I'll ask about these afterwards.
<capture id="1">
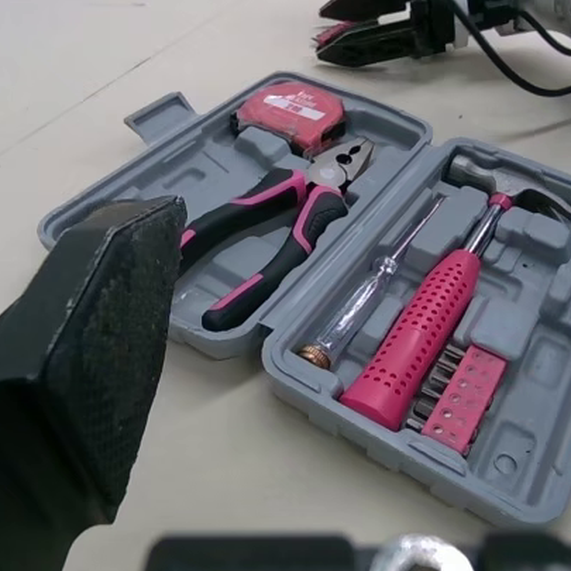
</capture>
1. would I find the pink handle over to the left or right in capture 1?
Right
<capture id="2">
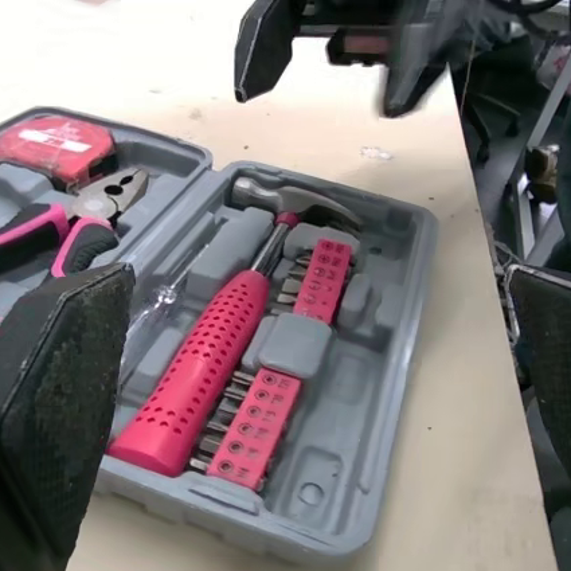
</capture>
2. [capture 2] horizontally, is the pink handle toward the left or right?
Left
